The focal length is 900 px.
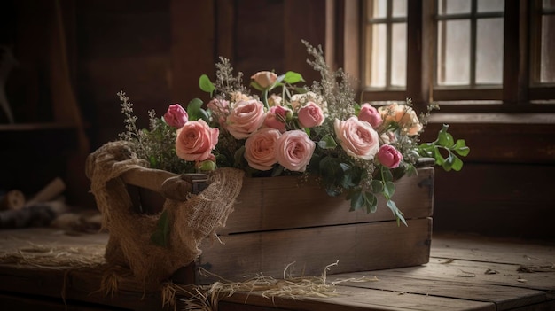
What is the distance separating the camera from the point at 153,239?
262 centimetres

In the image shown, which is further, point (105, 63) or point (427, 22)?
point (105, 63)

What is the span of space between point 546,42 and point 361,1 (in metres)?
0.84

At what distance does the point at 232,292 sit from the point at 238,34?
1.97 meters

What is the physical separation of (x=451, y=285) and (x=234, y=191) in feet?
2.31

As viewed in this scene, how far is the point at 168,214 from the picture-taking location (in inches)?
103

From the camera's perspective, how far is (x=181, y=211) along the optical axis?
253 cm

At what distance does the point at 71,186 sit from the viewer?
4.82 meters

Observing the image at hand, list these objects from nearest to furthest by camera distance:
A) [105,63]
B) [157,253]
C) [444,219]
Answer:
[157,253]
[444,219]
[105,63]

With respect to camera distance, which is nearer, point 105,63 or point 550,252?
point 550,252

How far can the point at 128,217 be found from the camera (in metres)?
2.81

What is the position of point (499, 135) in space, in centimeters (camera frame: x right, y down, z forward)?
(91, -8, 368)

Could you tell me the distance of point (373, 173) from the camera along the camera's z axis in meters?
2.79

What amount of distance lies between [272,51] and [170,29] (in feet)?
1.97

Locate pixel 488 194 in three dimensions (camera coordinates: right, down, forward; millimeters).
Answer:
(890, 164, 3787)

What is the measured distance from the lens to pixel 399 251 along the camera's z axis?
299 cm

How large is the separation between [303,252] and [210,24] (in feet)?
5.85

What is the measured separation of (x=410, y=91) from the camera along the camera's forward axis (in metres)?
3.87

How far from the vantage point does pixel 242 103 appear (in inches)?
106

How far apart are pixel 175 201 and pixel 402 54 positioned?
5.77 feet

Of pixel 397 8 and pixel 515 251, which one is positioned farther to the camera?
pixel 397 8

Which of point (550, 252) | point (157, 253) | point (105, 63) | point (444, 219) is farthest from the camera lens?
point (105, 63)

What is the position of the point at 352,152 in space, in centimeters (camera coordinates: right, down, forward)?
(22, -1, 263)
